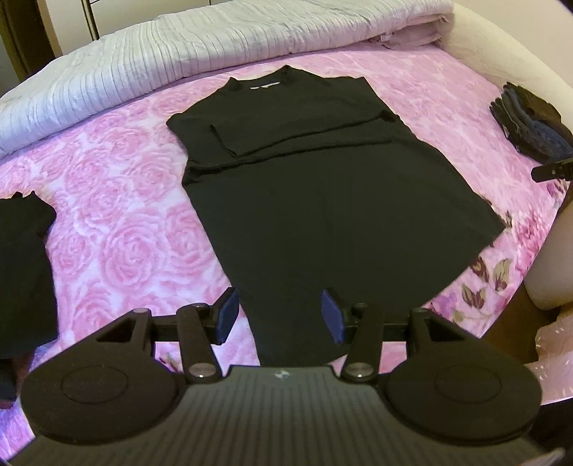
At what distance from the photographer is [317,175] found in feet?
1.378

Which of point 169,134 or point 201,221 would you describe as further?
point 169,134

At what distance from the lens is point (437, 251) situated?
0.355m

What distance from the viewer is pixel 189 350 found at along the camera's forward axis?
67mm

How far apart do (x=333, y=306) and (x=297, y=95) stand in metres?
0.542

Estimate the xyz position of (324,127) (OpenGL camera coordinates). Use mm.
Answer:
(77, 197, -481)

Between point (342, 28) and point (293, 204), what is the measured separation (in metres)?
0.667

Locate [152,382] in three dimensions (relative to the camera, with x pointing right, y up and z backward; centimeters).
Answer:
(-3.3, -3.9, -5.3)

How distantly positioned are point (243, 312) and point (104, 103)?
603mm

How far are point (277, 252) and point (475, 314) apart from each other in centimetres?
31.3

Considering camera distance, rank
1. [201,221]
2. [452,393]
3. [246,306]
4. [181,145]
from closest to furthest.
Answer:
[452,393] < [246,306] < [201,221] < [181,145]

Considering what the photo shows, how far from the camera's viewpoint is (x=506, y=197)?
0.421 metres

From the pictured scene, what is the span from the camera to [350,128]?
1.599 ft

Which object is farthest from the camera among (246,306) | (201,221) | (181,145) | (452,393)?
(181,145)

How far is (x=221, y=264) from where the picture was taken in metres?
0.337

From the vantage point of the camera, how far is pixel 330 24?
625mm

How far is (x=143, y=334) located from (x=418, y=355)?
85mm

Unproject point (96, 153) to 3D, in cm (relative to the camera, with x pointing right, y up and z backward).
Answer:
(-40.8, 16.4, -44.7)

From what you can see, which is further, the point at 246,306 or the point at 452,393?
the point at 246,306

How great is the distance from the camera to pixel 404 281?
0.331 meters

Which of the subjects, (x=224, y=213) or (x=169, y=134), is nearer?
(x=224, y=213)

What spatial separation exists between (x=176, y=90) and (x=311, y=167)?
411mm

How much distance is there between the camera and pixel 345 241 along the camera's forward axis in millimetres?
361
